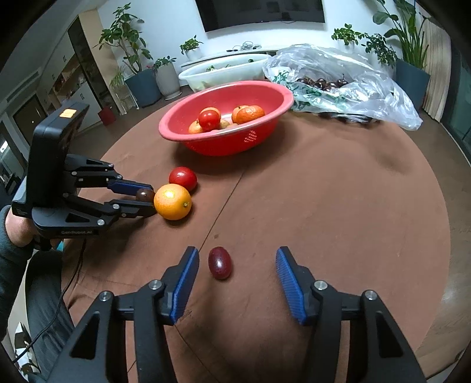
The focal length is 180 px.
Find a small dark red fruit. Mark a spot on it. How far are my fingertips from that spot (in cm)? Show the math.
Where the fingertips would meet: at (238, 254), depth: about 12.9 cm
Small dark red fruit: at (219, 263), depth: about 13.7 cm
Ahead = object depth - fingertip depth = 13.7 - 12.9 = 0.8 cm
Right of the fingertips: about -1.4 cm
Down from the fingertips: about 1.0 cm
Distance = sqrt(ahead^2 + right^2 + down^2) = sqrt(0.8^2 + (-1.4)^2 + 1.0^2) = 1.9 cm
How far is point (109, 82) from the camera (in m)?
1.792
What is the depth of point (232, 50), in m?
1.494
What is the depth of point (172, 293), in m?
0.071
